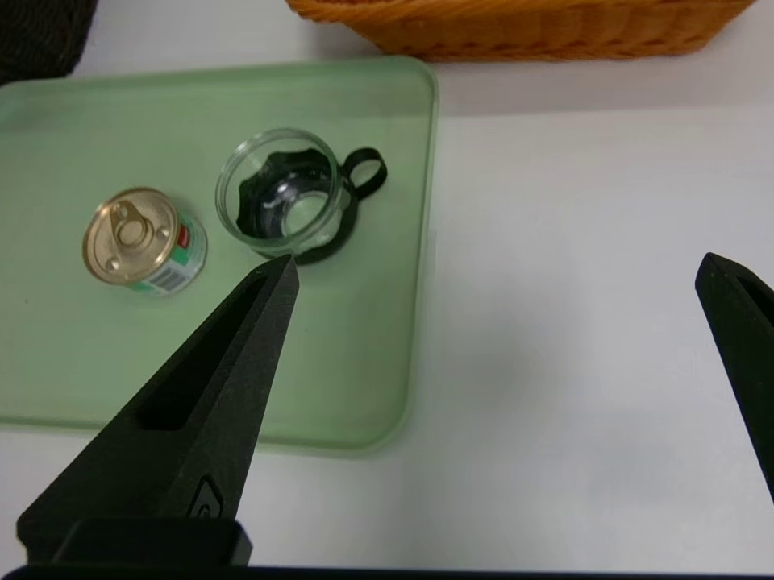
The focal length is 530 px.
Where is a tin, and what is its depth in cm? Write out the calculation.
Location: (143, 248)
Opposite edges: (88, 225), (204, 255)
Apparent size = √((204 - 88)² + (255 - 225)²) = 120 px
True size ≈ 7.3 cm
Depth = focal length × true size / apparent size = 530 × 7.3 / 120 = 32.2 cm
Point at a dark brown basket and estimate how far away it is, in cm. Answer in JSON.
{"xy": [3, 41], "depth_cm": 37.5}
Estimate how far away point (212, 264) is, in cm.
35.1
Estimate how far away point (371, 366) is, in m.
0.31
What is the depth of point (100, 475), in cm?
6.5
